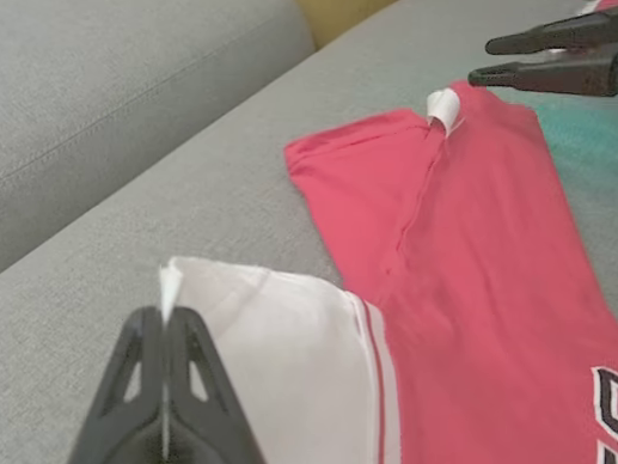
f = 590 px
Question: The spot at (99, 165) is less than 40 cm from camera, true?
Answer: No

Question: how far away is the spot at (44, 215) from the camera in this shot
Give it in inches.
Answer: 18.2 in

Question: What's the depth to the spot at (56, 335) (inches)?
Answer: 11.4 in

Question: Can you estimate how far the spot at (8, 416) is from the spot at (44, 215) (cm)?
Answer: 25.1 cm

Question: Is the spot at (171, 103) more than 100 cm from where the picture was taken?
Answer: No

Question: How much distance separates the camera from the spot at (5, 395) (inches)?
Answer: 10.2 in

